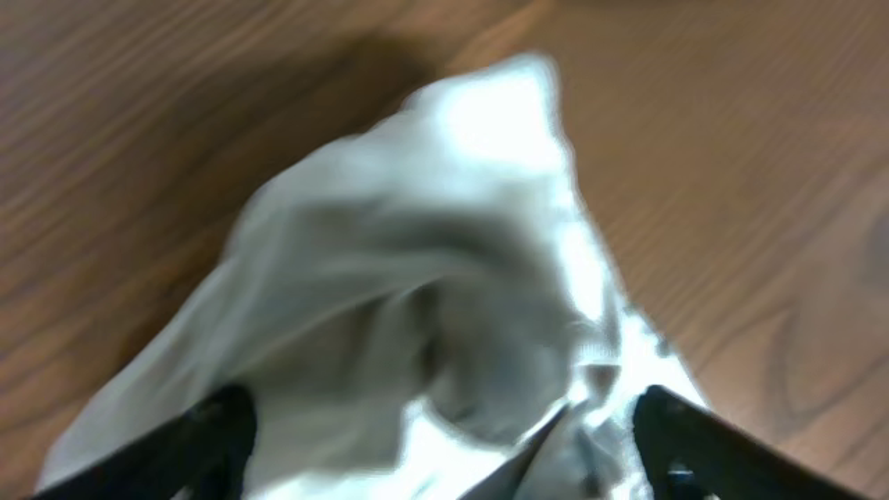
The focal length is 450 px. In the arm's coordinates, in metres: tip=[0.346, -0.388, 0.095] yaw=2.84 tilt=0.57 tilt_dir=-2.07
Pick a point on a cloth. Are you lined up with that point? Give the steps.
Cloth: pixel (414, 314)
Going straight down, the gripper lands at: (415, 353)
Error right in the image ≈ -0.003 m
Error up in the image ≈ 0.018 m
Image right, in the arm's axes = (cos(yaw), sin(yaw)) = (cos(2.84), sin(2.84)) = (-0.955, 0.297)
Image up, in the arm's axes = (-sin(yaw), cos(yaw)) = (-0.297, -0.955)
Move = error right × image right + error up × image up = -0.003 × (-0.955, 0.297) + 0.018 × (-0.297, -0.955) = (-0.002, -0.018) m
Goal = tip + move = (0.346, -0.388) + (-0.002, -0.018) = (0.344, -0.406) m
Distance to move = √((-0.002)² + (-0.018)²) = 0.018 m
Lined up (within 0.02 m)? 0.018 < 0.02, so yes
